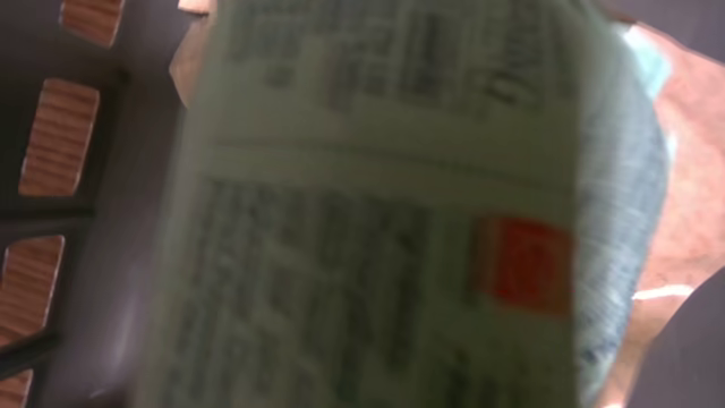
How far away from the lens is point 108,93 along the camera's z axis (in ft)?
0.31

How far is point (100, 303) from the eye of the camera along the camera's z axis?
0.10 metres

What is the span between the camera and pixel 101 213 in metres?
0.10

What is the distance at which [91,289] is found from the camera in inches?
4.04

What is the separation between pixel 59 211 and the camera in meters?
0.09

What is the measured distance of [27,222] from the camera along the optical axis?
0.08 meters

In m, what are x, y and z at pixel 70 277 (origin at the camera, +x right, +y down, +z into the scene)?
(-0.080, 0.020, 0.099)

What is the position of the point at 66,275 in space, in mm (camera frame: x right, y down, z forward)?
(-80, 19, 98)

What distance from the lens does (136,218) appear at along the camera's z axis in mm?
103

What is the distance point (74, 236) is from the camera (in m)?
0.10

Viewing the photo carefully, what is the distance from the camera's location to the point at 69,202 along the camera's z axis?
0.09 m
